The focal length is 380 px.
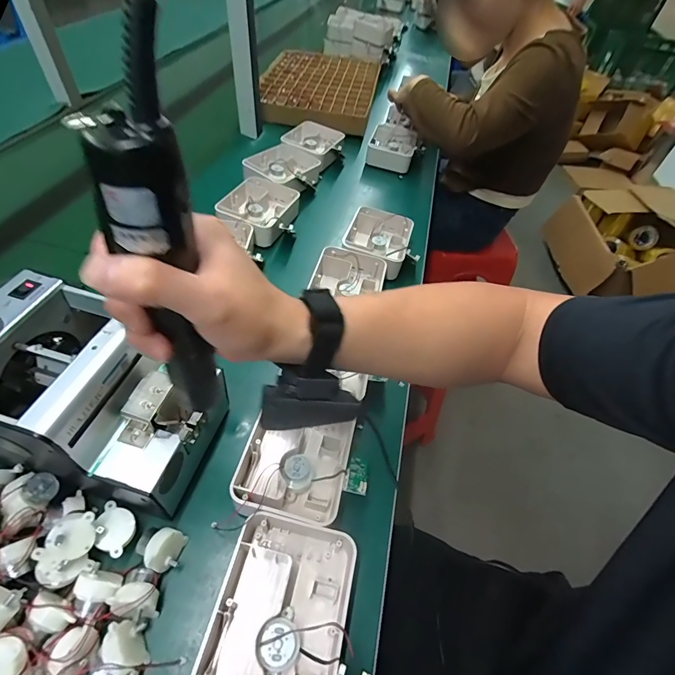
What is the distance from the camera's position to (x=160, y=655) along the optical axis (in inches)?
11.46

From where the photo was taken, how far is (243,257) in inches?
9.07

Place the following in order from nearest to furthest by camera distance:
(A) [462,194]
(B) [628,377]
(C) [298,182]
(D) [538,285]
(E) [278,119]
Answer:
1. (B) [628,377]
2. (C) [298,182]
3. (E) [278,119]
4. (A) [462,194]
5. (D) [538,285]

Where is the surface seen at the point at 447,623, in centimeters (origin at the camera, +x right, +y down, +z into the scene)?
(11.9, 30.8, 40.6)

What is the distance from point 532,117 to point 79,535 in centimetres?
93.3

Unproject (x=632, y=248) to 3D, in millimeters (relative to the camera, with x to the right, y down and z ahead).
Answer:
(1337, -405, 1707)

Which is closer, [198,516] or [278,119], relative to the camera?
[198,516]

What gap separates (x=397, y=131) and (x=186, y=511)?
0.846 meters

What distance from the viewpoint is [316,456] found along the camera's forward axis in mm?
399

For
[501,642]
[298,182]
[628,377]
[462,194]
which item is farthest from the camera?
[462,194]

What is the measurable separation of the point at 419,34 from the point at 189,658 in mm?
2003

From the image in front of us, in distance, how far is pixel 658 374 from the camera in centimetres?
22.8

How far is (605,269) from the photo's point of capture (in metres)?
1.574

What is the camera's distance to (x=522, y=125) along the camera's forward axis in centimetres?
73.8

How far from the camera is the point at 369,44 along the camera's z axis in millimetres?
1078

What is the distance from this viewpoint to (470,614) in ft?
1.330

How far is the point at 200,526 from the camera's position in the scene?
13.90 inches

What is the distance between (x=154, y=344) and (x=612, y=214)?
2040 millimetres

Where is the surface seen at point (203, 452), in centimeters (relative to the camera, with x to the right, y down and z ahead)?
(-13.8, 11.9, 38.8)

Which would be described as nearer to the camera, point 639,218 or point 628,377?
point 628,377

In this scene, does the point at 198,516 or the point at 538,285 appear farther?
the point at 538,285

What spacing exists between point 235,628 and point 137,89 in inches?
14.92

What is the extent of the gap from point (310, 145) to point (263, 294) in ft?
2.128
